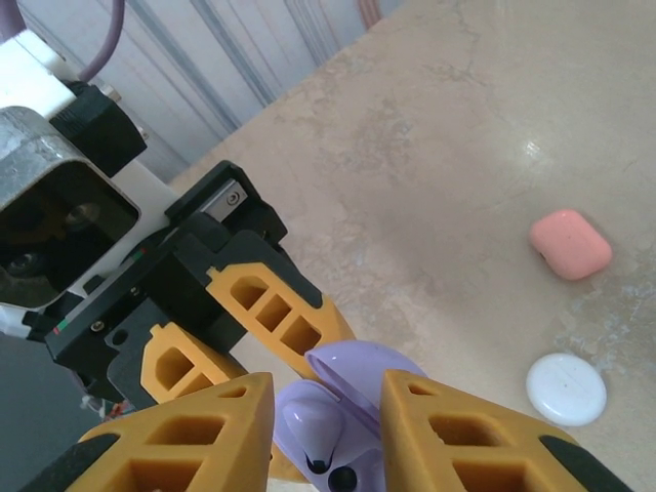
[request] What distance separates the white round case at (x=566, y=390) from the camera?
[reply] It's roughly 28.2 cm from the lens.
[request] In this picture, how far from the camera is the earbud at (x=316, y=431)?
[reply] Somewhere near 10.6 cm.
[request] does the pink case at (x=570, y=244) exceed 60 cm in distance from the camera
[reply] no
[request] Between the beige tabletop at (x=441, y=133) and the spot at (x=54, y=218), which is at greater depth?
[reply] the beige tabletop at (x=441, y=133)
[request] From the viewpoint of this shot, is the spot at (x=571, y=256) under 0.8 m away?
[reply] yes
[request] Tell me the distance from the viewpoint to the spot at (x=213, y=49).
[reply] It's 60.7 cm away.
